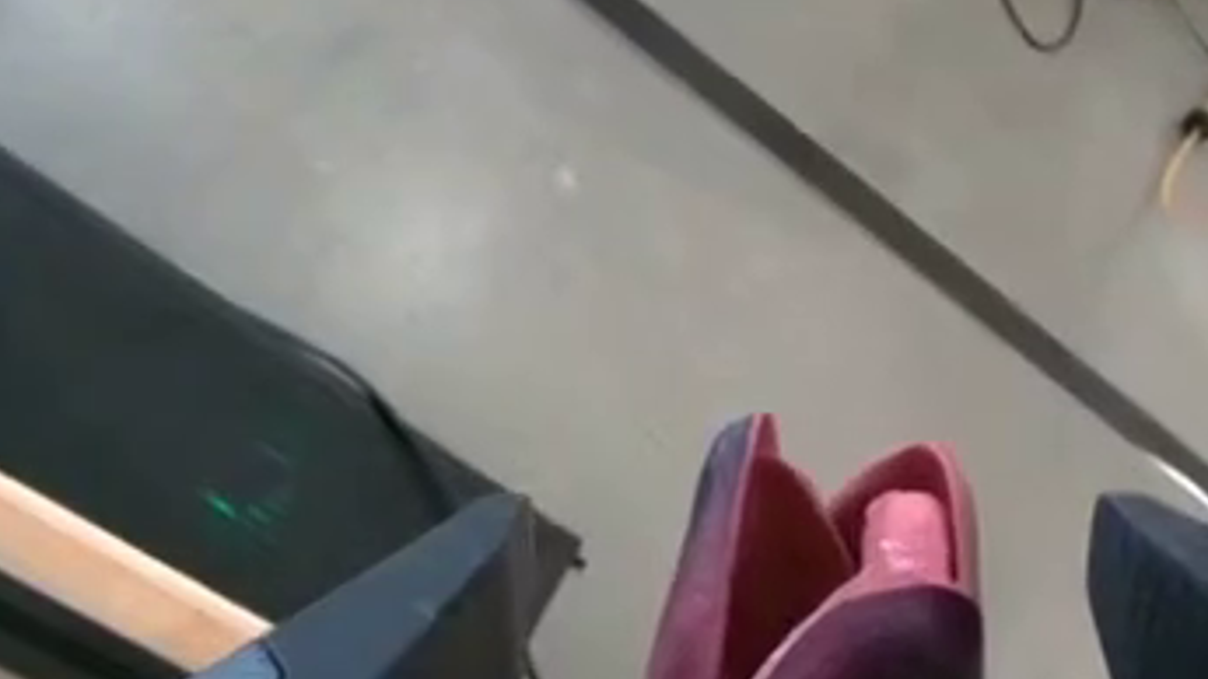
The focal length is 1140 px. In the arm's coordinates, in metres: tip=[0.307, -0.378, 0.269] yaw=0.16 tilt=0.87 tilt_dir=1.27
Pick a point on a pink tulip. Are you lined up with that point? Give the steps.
Pink tulip: at (814, 673)
Going straight down, the gripper lands at: (779, 575)
Error right in the image ≈ -0.005 m, ignoring height (the point only appears right of the landing spot because of the viewpoint)
Error up in the image ≈ -0.012 m
Image right, in the arm's axes = (cos(yaw), sin(yaw)) = (cos(0.16), sin(0.16)) = (0.987, 0.159)
Image up, in the arm's axes = (-sin(yaw), cos(yaw)) = (-0.159, 0.987)
Move = error right × image right + error up × image up = -0.005 × (0.987, 0.159) + (-0.012) × (-0.159, 0.987) = (-0.003, -0.013) m
Goal = tip + move = (0.307, -0.378) + (-0.003, -0.013) = (0.304, -0.391) m
Distance to move = √((-0.003)² + (-0.013)²) = 0.013 m
Lined up (within 0.02 m)? 0.013 < 0.02, so yes
